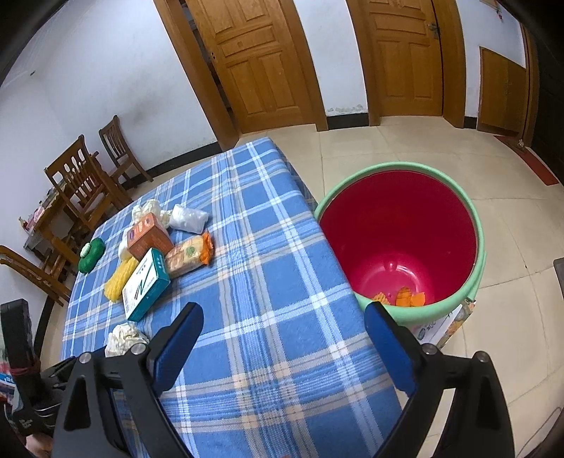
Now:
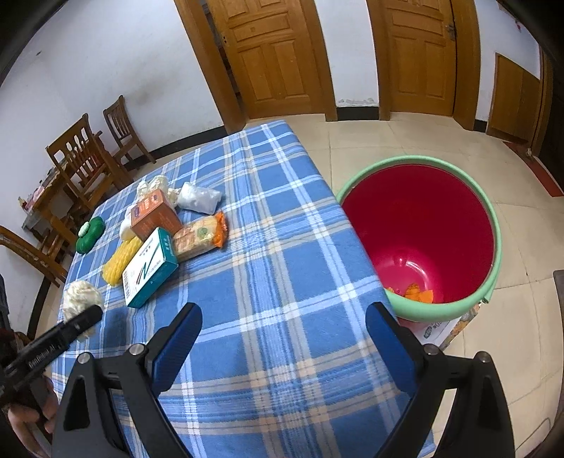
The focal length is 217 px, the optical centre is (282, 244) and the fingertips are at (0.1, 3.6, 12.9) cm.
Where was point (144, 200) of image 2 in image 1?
[138, 224]
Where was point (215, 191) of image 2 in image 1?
[203, 212]
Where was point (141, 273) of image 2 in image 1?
[138, 289]
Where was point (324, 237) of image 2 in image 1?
[298, 250]
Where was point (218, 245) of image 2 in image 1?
[205, 262]
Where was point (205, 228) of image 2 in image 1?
[193, 247]
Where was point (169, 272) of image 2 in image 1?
[162, 288]
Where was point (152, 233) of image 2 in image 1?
[146, 254]
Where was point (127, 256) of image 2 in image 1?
[126, 274]
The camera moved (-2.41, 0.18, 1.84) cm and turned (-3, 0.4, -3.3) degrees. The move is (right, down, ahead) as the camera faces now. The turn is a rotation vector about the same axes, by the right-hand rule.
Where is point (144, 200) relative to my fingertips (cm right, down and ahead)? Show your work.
Same point in image 1: (138, 224)
Lens distortion: too large to triangulate
Estimated depth ≈ 21.8 cm
Right of the camera ≈ -16.5 cm
Down from the camera ≈ -5.3 cm
From the fingertips = (right, down, depth) − fingertips = (-16.5, -5.3, 21.8) − (0.1, 3.6, 12.9) = (-16.6, -8.9, 8.9) cm
Would closing now pinch that exact spot? no
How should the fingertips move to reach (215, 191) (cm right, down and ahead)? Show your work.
Same point in image 1: (203, 212)
Lens distortion: too large to triangulate
Estimated depth ≈ 26.6 cm
Right of the camera ≈ -8.7 cm
Down from the camera ≈ -6.9 cm
From the fingertips = (right, down, depth) − fingertips = (-8.7, -6.9, 26.6) − (0.1, 3.6, 12.9) = (-8.8, -10.5, 13.7) cm
Would closing now pinch that exact spot? no
